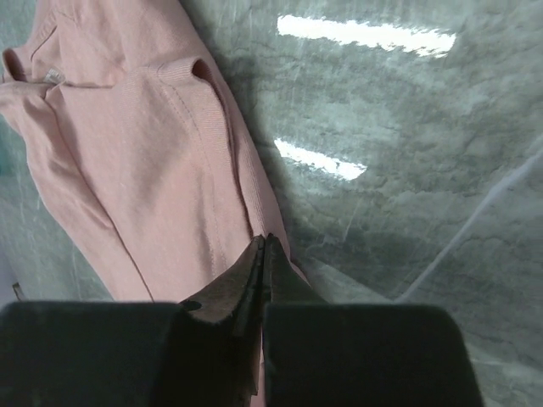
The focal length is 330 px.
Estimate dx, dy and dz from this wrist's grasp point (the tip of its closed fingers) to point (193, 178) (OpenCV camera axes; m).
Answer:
(-0.037, -0.030, 0.016)

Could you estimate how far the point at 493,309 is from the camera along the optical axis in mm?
108

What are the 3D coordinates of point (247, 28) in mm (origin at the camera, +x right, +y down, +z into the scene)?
(-12, -66, 126)

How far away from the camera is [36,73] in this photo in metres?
0.228

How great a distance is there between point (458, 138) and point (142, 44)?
0.128 m

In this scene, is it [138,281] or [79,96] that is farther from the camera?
[138,281]

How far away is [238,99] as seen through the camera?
142 millimetres

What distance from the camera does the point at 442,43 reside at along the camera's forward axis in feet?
0.295

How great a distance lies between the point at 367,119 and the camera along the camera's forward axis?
11.1 cm

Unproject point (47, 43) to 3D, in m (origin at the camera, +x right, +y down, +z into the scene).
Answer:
(-0.144, -0.099, 0.206)

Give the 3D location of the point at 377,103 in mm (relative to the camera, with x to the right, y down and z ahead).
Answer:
(32, -32, 107)

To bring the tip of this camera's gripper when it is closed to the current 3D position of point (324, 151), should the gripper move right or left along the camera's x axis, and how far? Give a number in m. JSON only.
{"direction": "right", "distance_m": 0.023}

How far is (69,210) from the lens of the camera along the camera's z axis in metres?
0.266

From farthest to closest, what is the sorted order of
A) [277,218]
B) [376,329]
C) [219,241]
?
[219,241] > [277,218] > [376,329]

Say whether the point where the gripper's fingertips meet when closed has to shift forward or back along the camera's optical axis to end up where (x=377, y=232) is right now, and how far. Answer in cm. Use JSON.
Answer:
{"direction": "back", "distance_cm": 2.5}

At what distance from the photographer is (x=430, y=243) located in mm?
113

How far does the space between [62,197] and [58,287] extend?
12.10 inches

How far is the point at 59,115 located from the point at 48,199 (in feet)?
0.265

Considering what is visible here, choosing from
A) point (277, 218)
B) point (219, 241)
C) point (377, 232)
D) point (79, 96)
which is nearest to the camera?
point (377, 232)

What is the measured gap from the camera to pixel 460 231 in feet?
0.346

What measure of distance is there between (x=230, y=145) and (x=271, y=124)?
0.019 metres

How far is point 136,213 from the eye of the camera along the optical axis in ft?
0.688

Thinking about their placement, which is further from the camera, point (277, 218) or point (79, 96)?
point (79, 96)

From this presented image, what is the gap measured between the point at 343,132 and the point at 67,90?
0.615 feet

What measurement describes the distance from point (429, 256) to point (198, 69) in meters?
0.110

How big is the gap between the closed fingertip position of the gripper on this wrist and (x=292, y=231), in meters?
0.013

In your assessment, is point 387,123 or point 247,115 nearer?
point 387,123
